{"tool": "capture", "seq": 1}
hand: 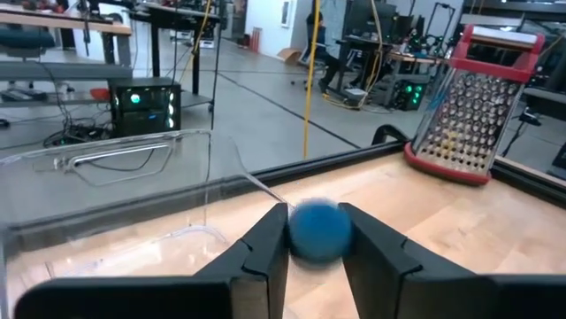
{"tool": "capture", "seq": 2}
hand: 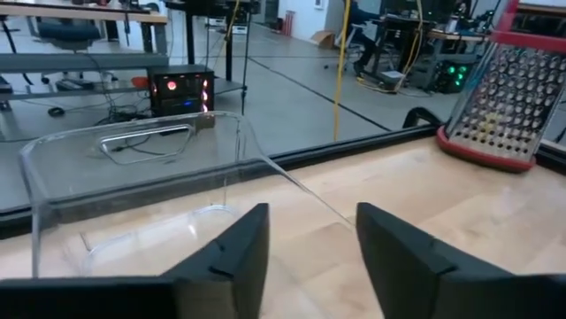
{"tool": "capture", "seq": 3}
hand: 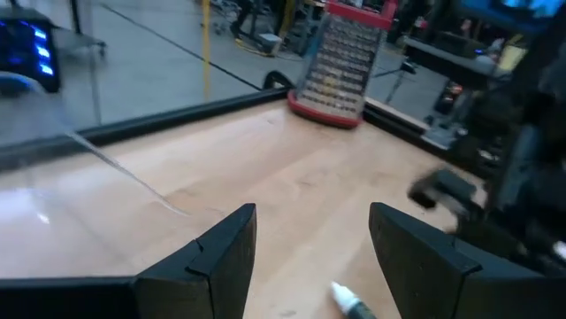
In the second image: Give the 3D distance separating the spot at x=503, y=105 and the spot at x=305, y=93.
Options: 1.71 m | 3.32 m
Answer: 3.32 m
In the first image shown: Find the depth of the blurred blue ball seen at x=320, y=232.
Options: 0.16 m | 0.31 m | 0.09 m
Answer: 0.09 m
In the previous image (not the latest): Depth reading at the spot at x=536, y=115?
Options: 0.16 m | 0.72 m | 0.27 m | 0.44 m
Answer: 0.44 m
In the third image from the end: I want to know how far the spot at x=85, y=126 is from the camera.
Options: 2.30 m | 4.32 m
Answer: 2.30 m
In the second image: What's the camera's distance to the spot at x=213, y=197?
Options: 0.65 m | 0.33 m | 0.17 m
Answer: 0.33 m
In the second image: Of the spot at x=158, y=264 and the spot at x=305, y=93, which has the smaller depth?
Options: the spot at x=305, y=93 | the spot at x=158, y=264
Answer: the spot at x=158, y=264
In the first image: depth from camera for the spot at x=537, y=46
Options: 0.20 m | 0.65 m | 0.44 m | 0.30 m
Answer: 0.44 m
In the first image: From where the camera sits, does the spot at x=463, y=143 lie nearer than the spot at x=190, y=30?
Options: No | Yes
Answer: Yes
